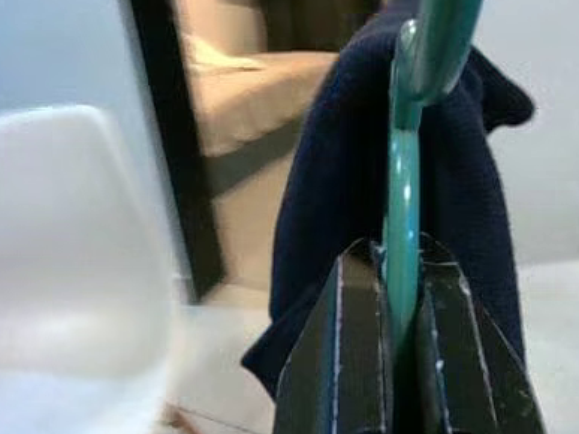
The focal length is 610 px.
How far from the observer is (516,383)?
0.07 meters

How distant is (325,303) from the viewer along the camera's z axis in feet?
0.28

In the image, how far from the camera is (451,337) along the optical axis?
0.08m

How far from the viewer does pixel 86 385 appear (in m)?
0.93

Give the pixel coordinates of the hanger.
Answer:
[403, 198]

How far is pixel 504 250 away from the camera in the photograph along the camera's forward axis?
4.76 inches

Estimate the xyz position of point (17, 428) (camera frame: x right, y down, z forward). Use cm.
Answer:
(-37.2, 29.0, 89.1)

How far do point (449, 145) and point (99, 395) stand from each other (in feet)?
2.91

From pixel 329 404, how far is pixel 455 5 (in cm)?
4.7

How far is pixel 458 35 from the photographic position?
7.0cm

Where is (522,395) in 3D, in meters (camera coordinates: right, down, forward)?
(0.027, 0.021, 0.070)

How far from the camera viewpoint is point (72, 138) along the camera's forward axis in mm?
993

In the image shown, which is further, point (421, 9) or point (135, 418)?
point (135, 418)

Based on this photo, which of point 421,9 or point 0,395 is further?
point 0,395

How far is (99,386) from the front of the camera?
916mm

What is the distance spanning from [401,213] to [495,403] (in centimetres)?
3.2

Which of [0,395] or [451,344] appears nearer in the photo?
[451,344]

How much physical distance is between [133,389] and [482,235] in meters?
0.85
